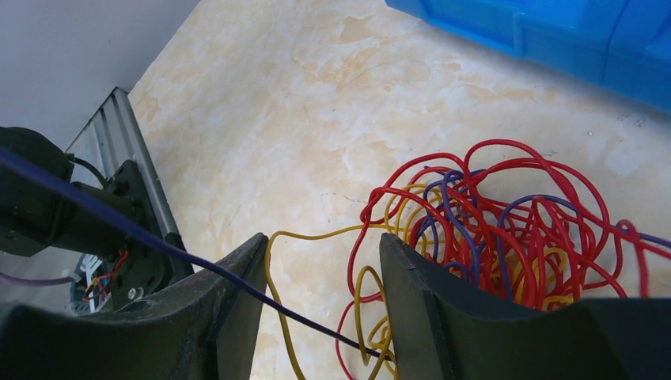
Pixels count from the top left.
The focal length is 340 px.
Euclidean the spot at 414,72–the spot at 78,24 (millimeters) ... 508
the spot at 552,154 z distance from camera (millimeters) ... 174
the spot at 404,44–the spot at 476,264 distance (millimeters) ... 181
the spot at 434,224 distance to camera (millimeters) ... 176
estimated 3D distance, the spot at 552,154 to the spot at 594,131 (millimeters) ... 21
nearest pick (the spot at 476,264, the spot at 78,24) ... spot at 476,264
